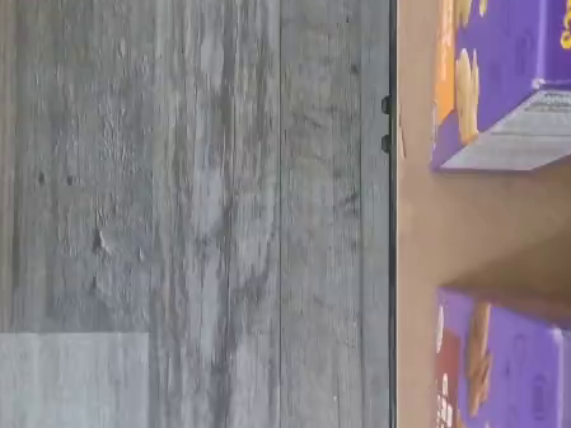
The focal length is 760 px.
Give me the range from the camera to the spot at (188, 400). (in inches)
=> Around 17.5 inches.
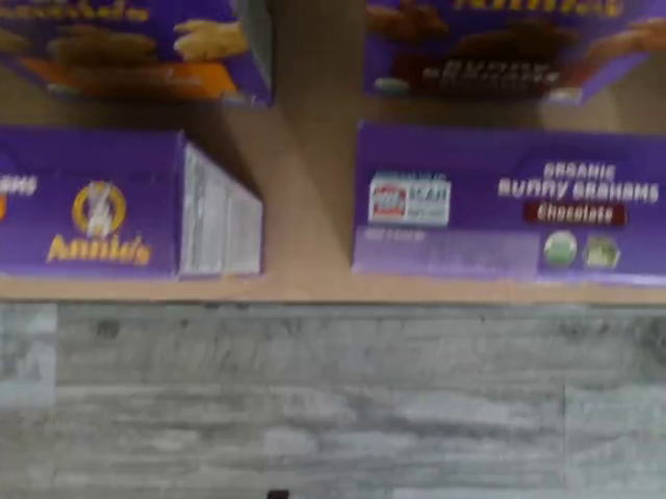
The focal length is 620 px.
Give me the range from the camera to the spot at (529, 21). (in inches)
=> Around 10.6 inches.
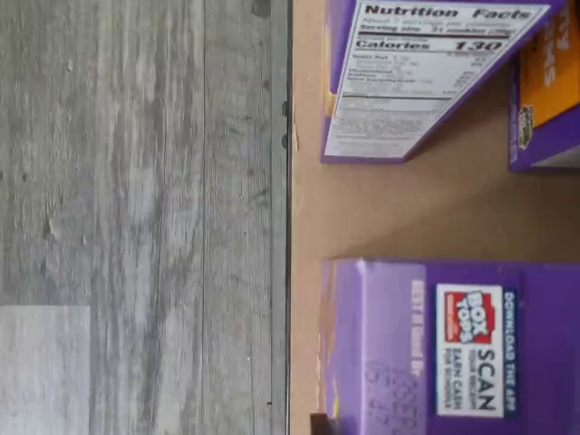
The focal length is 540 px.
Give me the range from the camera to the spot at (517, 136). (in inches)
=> Around 11.5 inches.
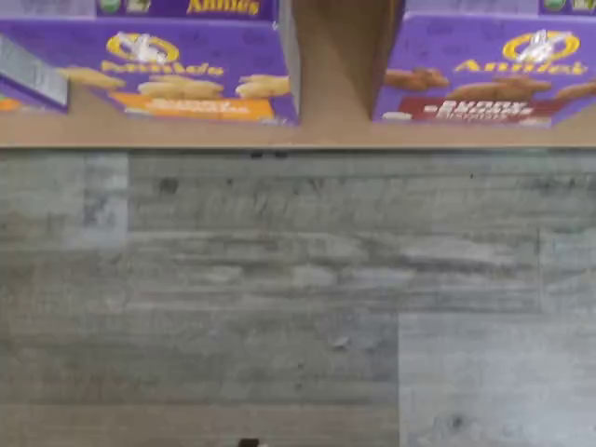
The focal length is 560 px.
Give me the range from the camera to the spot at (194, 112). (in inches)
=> Around 16.0 inches.
